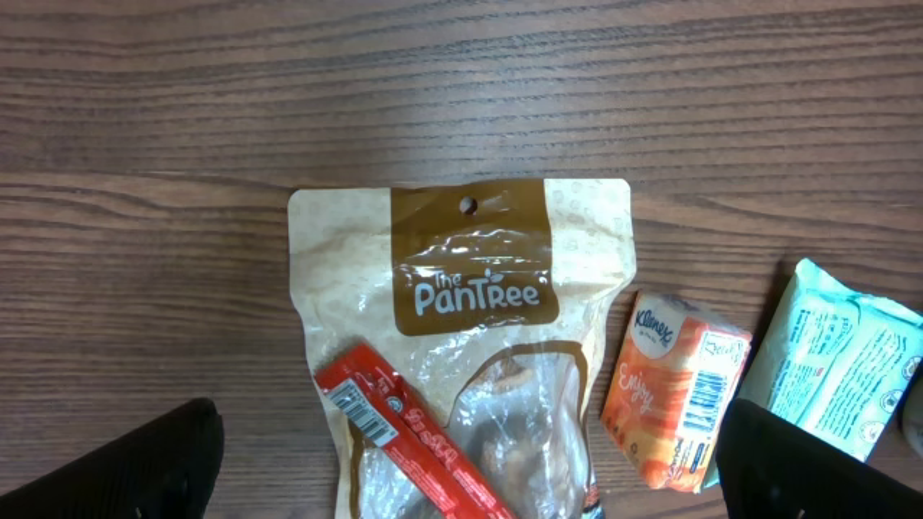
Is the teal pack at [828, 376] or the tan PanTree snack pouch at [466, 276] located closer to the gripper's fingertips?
The tan PanTree snack pouch
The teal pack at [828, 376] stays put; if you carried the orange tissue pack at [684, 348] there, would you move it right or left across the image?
Right
